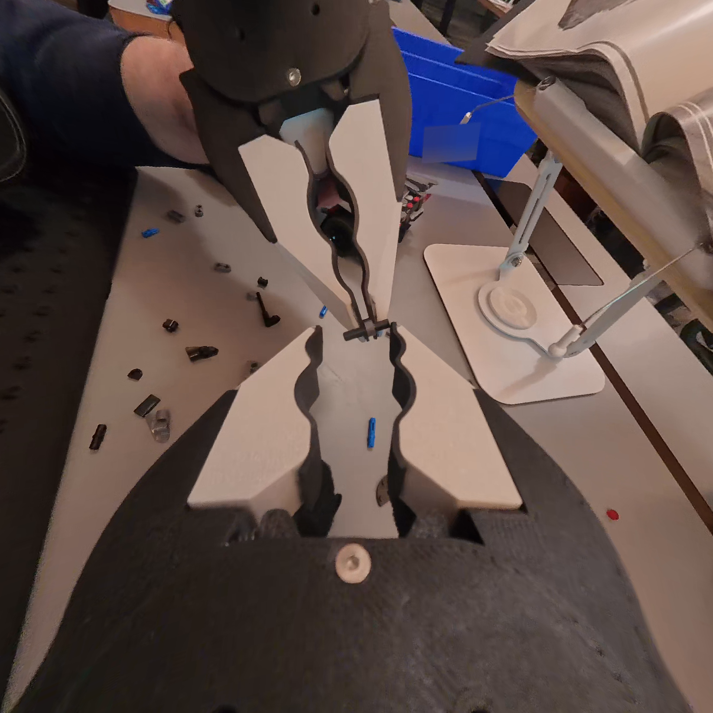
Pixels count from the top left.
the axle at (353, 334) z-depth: 15.4 centimetres
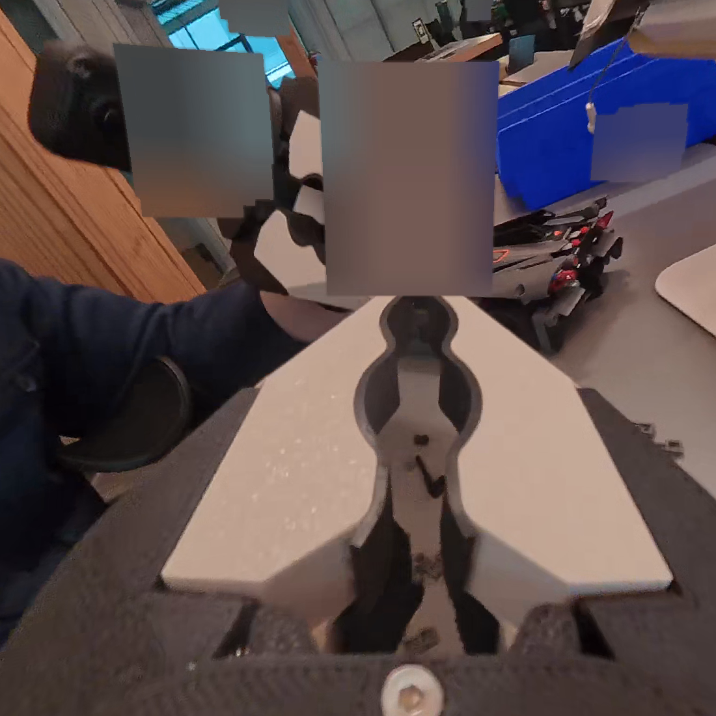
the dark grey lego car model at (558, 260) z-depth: 32.8 centimetres
